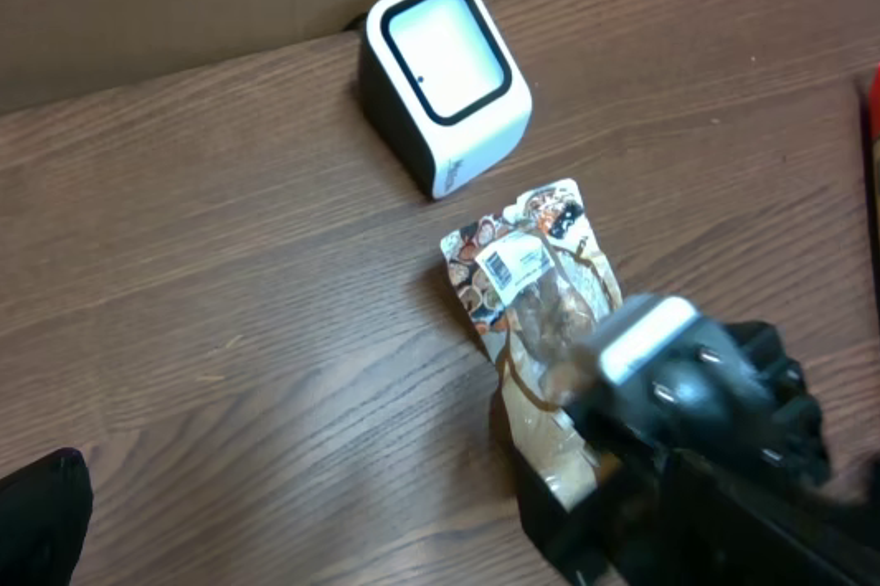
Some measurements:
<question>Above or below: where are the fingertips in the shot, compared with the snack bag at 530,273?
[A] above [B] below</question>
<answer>B</answer>
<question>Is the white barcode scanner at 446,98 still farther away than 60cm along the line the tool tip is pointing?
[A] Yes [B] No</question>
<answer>B</answer>
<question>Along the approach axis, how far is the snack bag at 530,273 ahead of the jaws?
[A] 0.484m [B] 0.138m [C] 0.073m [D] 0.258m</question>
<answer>D</answer>
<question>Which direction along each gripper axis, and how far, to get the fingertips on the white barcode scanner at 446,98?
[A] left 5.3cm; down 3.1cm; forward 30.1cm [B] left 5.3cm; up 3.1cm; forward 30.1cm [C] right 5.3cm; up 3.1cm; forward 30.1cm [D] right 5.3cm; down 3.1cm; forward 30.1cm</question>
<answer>C</answer>
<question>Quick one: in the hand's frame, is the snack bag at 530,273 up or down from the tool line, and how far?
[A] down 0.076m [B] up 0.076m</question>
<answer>A</answer>
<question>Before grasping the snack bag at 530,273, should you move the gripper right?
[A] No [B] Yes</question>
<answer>B</answer>
